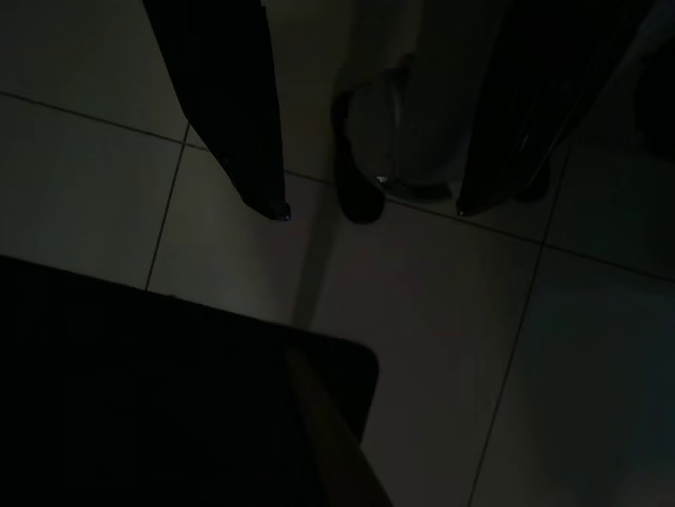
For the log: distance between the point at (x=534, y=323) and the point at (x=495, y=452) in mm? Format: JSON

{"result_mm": 233}

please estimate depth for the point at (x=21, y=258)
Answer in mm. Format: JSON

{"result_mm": 663}

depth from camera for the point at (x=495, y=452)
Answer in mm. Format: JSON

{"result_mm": 716}

